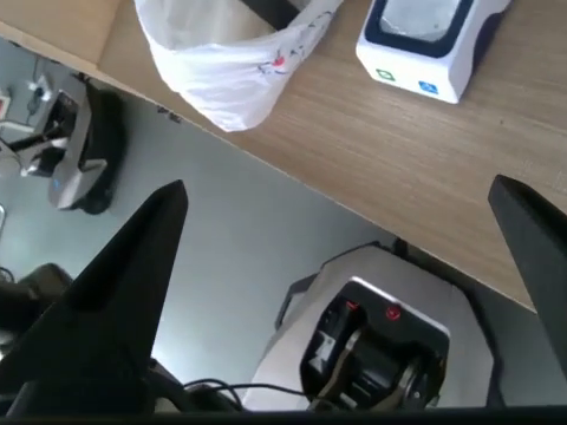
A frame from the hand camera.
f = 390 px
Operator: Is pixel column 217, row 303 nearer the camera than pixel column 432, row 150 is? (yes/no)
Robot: no
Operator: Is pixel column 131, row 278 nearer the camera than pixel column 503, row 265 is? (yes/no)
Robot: yes
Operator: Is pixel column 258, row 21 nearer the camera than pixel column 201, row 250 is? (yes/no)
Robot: yes
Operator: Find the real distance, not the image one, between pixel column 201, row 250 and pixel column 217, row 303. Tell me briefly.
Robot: I'd say 22.4 cm.
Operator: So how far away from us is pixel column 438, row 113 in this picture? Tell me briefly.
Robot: Somewhere near 34.4 cm.
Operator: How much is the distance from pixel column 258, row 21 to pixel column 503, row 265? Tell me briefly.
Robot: Close to 39.0 cm.
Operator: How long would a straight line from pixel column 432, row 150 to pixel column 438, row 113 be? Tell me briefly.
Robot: Just about 3.5 cm.
